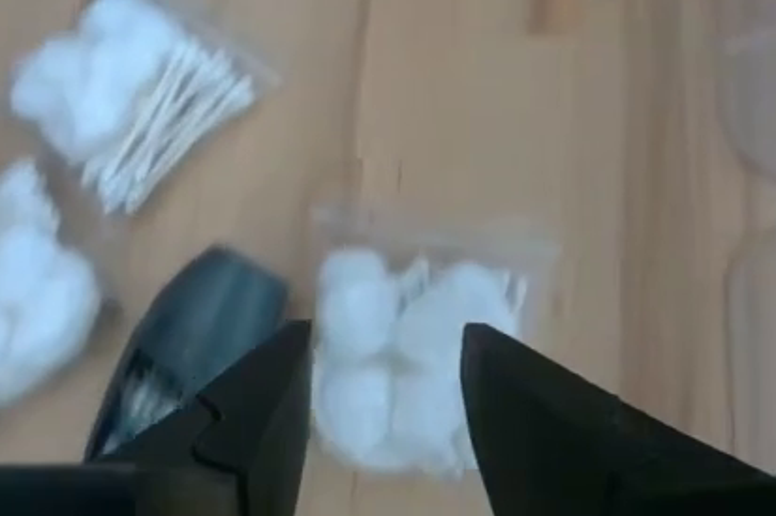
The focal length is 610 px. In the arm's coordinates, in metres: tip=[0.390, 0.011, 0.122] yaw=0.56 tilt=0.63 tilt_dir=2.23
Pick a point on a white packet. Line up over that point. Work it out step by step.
White packet: pixel (403, 349)
Going straight down, the gripper lands at: (393, 374)
Error right in the picture ≈ 0.004 m
Error up in the picture ≈ 0.009 m
Picture right, in the arm's axes = (cos(yaw), sin(yaw)) = (cos(0.56), sin(0.56)) = (0.847, 0.531)
Picture up, in the arm's axes = (-sin(yaw), cos(yaw)) = (-0.531, 0.847)
Move = error right × picture right + error up × picture up = 0.004 × (0.847, 0.531) + 0.009 × (-0.531, 0.847) = (-0.001, 0.010) m
New position = tip + move = (0.390, 0.011) + (-0.001, 0.010) = (0.389, 0.021) m
Length of the move = √((-0.001)² + 0.010²) = 0.010 m
Lined up before the move (within 0.02 m)? 0.010 < 0.02, so yes
